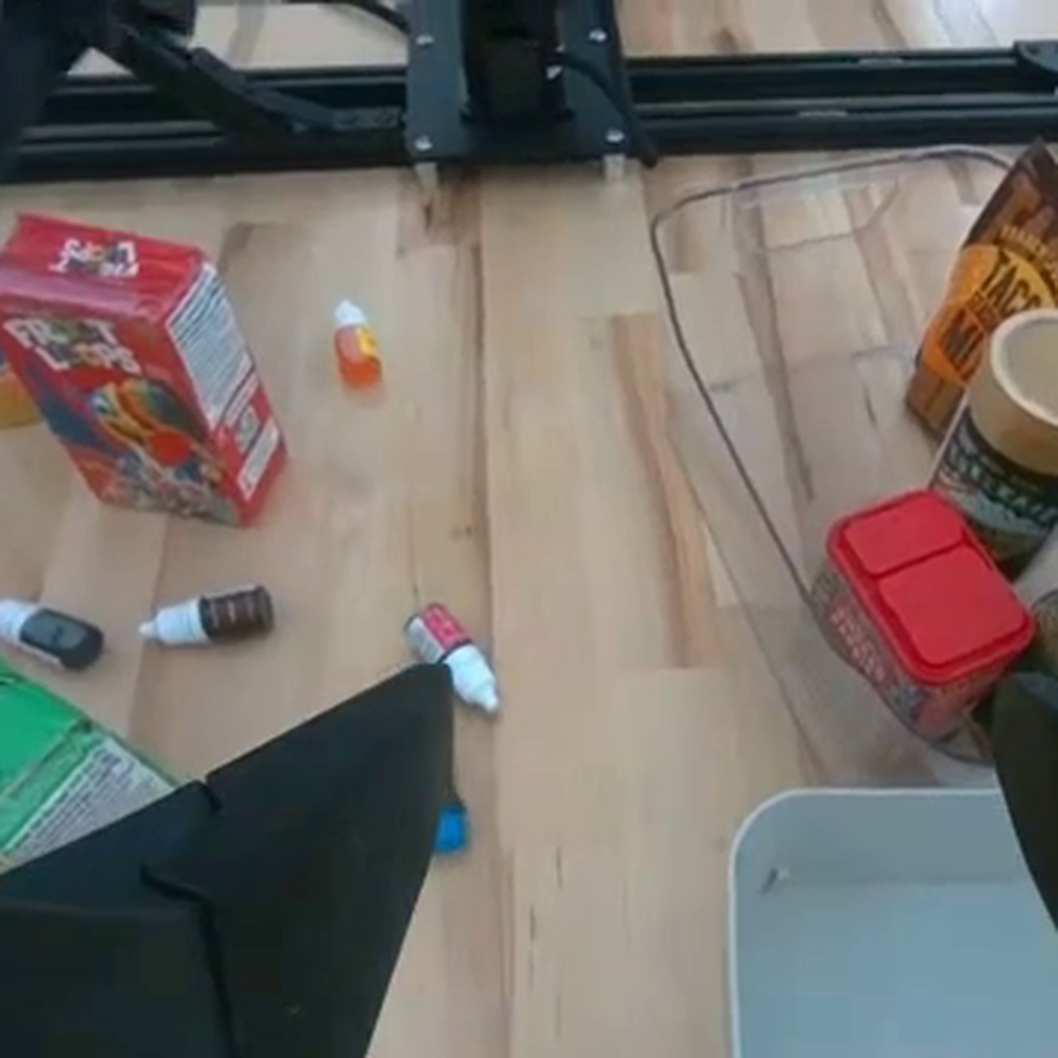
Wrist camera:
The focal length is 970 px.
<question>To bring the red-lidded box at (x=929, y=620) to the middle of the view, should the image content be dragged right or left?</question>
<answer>Left</answer>
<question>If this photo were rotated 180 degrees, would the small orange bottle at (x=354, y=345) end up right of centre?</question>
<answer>Yes</answer>
